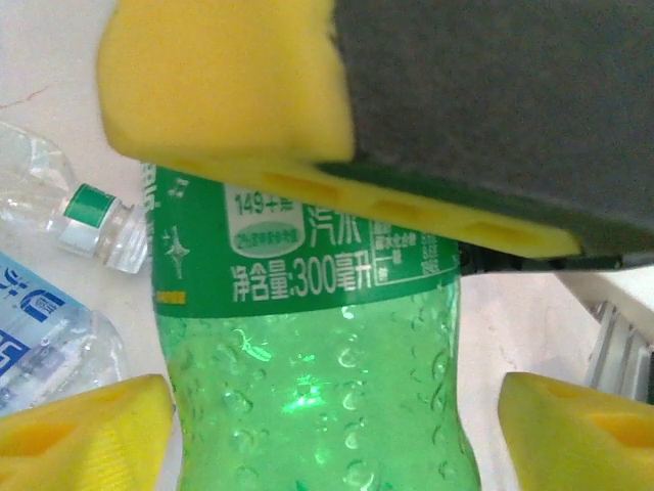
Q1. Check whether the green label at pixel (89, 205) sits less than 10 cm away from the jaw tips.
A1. no

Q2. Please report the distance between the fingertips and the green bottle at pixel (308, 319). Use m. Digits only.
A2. 0.034

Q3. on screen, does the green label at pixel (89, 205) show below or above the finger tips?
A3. above

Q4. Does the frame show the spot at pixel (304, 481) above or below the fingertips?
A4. below

